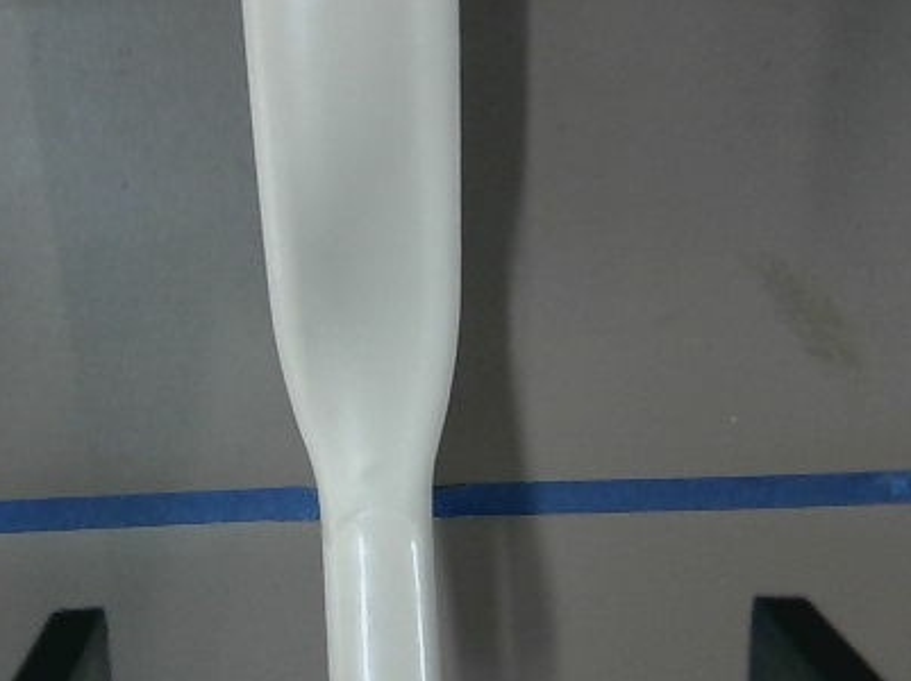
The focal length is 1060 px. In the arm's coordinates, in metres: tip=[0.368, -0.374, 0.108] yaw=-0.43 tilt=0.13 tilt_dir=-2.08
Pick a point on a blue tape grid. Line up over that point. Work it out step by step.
Blue tape grid: at (871, 486)
Spot straight below the gripper: (401, 442)
Offset right in the image ≈ 0.130 m
Offset up in the image ≈ -0.042 m
Image right, in the arm's axes = (cos(yaw), sin(yaw)) = (cos(-0.43), sin(-0.43)) = (0.909, -0.417)
Image up, in the arm's axes = (-sin(yaw), cos(yaw)) = (0.417, 0.909)
Move = offset right * image right + offset up * image up = 0.130 * (0.909, -0.417) + (-0.042) * (0.417, 0.909) = (0.101, -0.092) m
New position = tip + move = (0.368, -0.374) + (0.101, -0.092) = (0.469, -0.466) m
Length of the move = sqrt(0.101^2 + (-0.092)^2) = 0.137 m
Lined up to begin with (within 0.02 m)? 0.137 >= 0.02, so no
